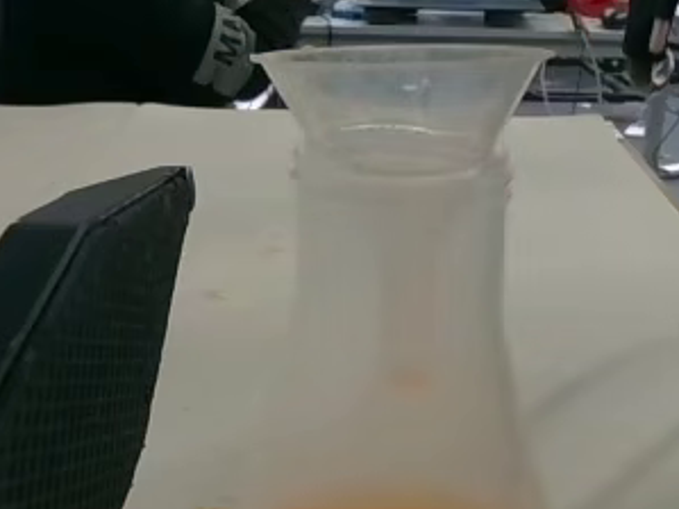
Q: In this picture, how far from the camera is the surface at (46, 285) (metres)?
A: ~0.070 metres
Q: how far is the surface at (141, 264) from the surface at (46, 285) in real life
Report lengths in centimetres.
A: ~1.6 centimetres
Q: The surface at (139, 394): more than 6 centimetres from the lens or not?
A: yes
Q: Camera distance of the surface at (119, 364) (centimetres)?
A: ~8.1 centimetres
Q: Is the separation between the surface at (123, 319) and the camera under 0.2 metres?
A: yes
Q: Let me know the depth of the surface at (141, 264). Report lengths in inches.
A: ~3.4 inches
